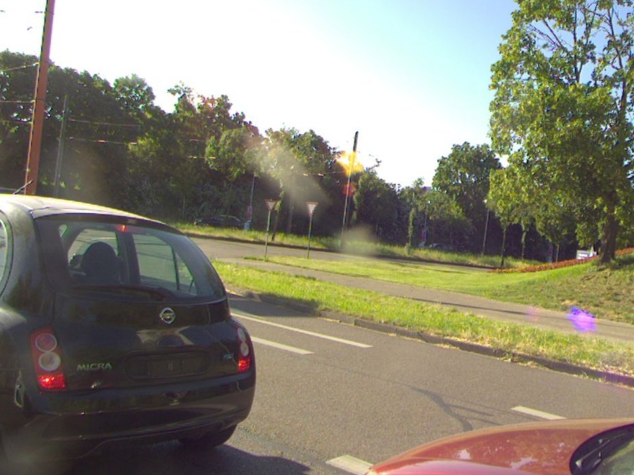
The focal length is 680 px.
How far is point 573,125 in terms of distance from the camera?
730 inches

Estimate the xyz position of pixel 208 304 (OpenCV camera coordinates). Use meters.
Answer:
(-0.66, 0.40, 4.41)

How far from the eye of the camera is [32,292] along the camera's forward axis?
3.79 meters

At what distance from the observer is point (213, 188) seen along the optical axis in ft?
255

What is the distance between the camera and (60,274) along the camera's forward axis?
386cm

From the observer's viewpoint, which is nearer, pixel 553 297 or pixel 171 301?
pixel 171 301

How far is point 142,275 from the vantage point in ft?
13.4

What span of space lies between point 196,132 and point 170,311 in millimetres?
80453

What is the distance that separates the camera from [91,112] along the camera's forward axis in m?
69.1

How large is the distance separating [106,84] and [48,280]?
7821cm

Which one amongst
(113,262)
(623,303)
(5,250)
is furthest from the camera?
(623,303)

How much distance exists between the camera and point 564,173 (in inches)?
799

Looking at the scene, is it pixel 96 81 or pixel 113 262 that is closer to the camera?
pixel 113 262

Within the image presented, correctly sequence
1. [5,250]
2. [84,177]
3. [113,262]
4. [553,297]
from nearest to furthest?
[5,250]
[113,262]
[553,297]
[84,177]

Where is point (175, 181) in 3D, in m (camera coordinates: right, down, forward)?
(-14.25, -5.48, 74.31)

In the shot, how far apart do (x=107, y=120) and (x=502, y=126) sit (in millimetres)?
59332

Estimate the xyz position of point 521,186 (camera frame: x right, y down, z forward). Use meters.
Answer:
(7.02, -1.70, 22.64)

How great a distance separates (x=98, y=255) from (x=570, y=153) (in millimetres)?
16391

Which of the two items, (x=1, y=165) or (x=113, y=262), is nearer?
(x=113, y=262)

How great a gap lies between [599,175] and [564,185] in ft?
4.24

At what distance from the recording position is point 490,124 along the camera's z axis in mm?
21874

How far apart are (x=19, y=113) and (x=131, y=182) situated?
12069mm

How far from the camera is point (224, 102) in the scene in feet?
267
